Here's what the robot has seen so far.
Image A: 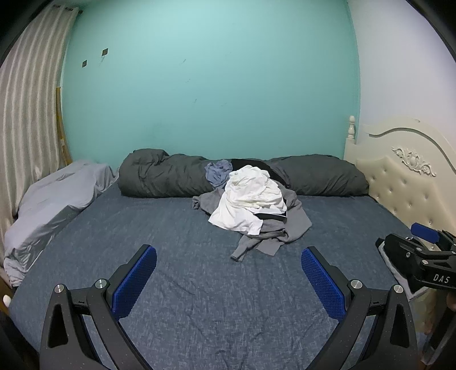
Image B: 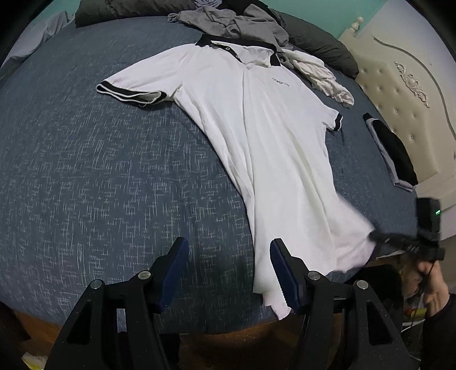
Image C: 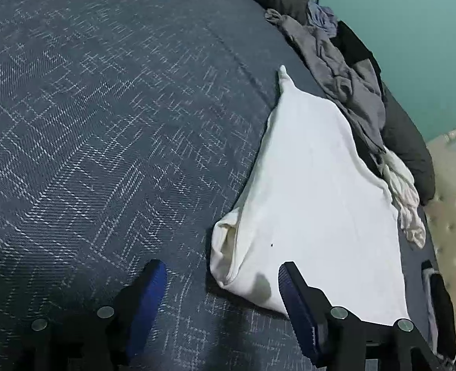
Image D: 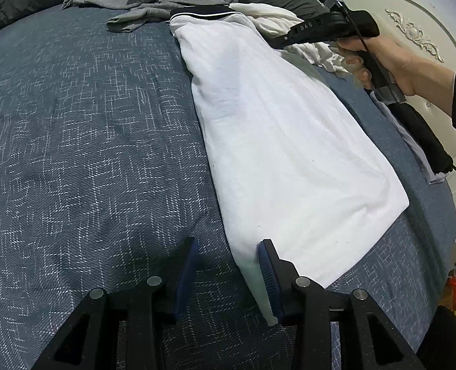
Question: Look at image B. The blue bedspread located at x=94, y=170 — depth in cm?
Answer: The blue bedspread located at x=94, y=170 sits about 18.4 cm away.

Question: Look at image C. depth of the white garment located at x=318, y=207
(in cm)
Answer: It's about 21.0 cm away.

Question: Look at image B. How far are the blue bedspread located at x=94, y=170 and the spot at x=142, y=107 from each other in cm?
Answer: Close to 13.5 cm.

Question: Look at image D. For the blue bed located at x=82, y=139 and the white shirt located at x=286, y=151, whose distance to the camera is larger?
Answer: That's the white shirt.

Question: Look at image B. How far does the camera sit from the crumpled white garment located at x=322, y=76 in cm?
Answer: 48.6 cm, roughly.

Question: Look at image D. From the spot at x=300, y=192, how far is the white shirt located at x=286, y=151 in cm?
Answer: Around 3.4 cm.

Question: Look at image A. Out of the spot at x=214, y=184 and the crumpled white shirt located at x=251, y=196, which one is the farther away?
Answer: The spot at x=214, y=184 is the more distant one.

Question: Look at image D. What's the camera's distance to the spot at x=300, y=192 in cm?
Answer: Close to 13.7 cm.

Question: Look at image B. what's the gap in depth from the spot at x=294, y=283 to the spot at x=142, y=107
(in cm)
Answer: Approximately 16.8 cm.

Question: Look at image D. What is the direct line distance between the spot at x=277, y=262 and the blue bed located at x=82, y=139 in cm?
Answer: Straight line: 14.4 cm.

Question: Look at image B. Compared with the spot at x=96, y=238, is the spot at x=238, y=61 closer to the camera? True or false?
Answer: false

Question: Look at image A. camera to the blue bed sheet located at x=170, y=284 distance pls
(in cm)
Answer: 51.4 cm or so.

